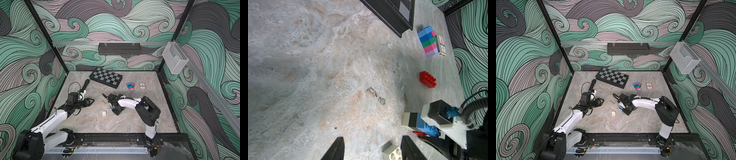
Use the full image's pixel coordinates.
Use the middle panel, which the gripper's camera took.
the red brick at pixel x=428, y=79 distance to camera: 34.6 cm
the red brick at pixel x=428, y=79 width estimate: 3.8 cm
